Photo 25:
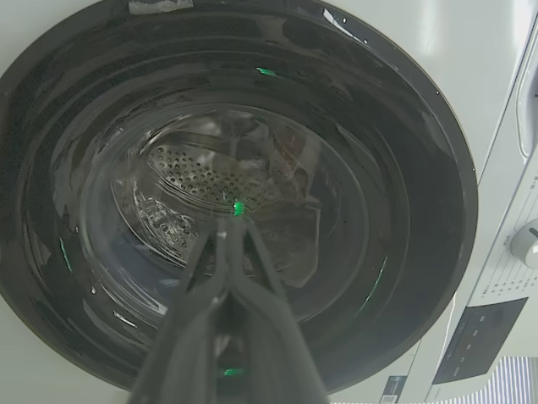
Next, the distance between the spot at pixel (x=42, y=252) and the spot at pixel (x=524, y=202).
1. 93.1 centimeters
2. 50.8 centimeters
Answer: 2
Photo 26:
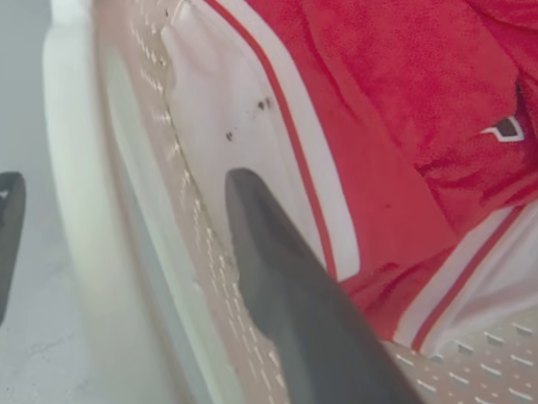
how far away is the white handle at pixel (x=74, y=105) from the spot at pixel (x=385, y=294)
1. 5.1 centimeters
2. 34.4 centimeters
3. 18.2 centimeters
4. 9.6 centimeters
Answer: 3
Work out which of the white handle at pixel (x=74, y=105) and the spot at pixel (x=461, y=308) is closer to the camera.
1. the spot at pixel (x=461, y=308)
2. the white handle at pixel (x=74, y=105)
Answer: 2
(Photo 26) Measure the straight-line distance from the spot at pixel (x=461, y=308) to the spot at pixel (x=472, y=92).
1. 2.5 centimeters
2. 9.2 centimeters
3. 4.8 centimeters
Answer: 2
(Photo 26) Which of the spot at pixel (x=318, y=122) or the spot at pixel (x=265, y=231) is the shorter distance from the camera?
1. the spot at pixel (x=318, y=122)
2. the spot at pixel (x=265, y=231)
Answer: 2
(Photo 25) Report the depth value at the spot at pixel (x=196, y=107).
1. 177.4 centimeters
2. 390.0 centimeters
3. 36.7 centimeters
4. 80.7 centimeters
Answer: 3
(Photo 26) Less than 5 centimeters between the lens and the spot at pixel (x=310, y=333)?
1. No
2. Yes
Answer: 1
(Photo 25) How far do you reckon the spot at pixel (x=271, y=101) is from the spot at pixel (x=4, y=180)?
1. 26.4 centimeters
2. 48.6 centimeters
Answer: 1
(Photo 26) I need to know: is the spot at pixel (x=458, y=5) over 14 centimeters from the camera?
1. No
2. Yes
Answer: 2
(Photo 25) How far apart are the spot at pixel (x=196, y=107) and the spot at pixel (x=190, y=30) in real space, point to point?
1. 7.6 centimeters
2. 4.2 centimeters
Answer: 1
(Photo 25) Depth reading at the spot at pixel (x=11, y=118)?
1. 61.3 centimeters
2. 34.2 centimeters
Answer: 2
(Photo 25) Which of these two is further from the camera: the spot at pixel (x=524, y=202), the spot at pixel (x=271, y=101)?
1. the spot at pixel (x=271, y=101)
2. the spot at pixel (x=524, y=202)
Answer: 2
